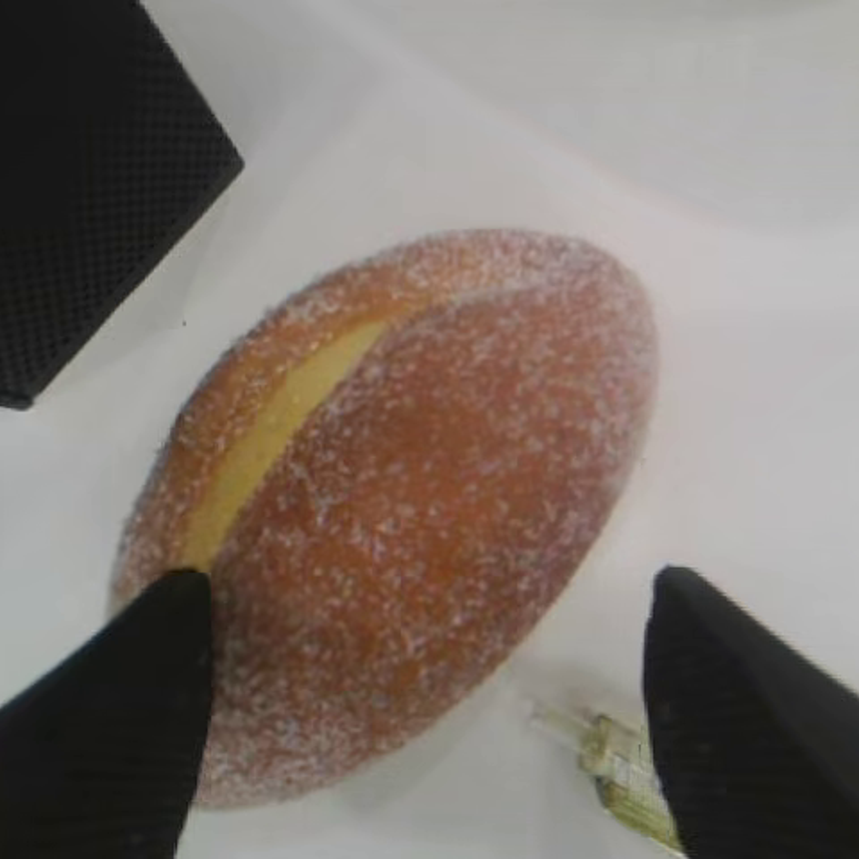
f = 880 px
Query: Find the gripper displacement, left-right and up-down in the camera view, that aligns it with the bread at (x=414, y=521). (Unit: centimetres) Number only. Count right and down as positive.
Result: [-0.2, -1.8]
